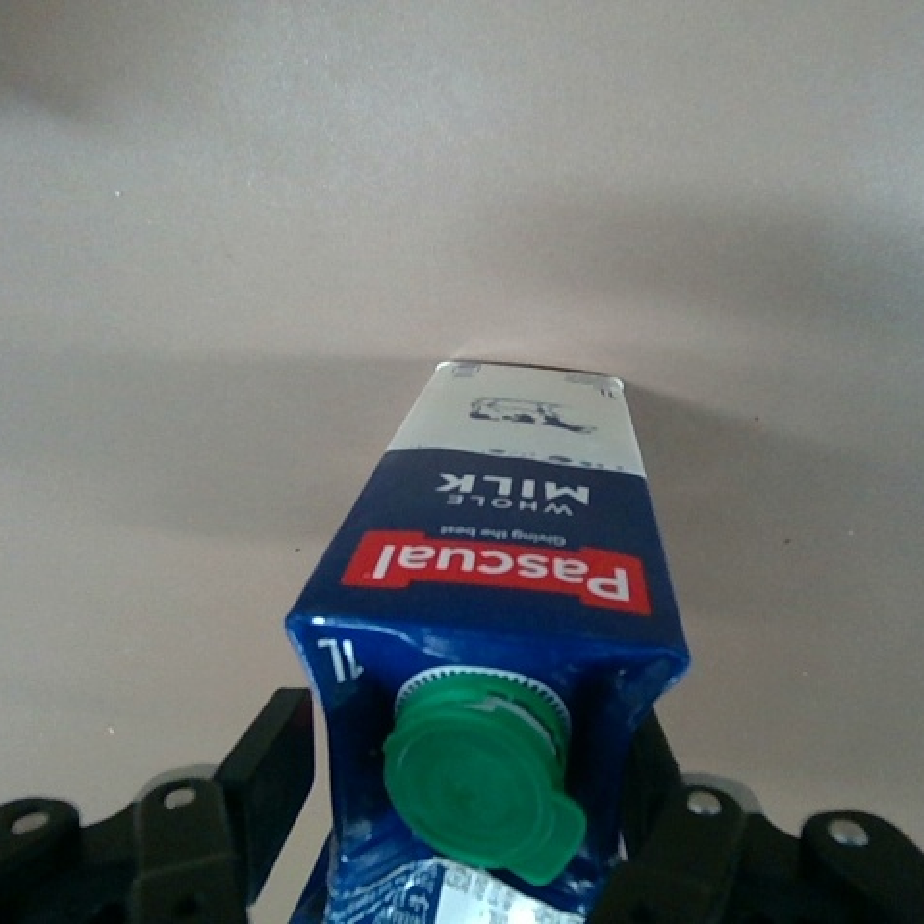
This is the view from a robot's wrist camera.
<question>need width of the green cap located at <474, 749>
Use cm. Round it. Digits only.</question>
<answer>3</answer>
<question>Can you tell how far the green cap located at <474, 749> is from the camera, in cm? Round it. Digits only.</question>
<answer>12</answer>
